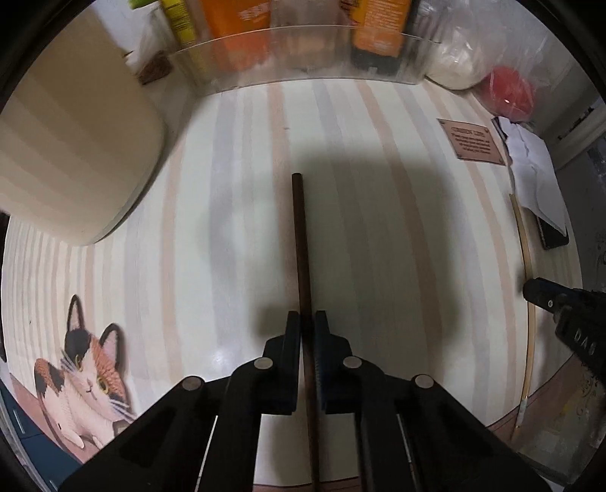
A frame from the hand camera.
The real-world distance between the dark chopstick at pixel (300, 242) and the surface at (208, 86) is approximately 18.1 cm.
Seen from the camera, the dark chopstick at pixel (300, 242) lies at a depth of 13.7 cm.
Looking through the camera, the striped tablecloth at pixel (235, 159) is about 15.3 cm away.
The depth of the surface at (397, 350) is 12.3 cm.
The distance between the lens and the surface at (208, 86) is 16.5 cm.
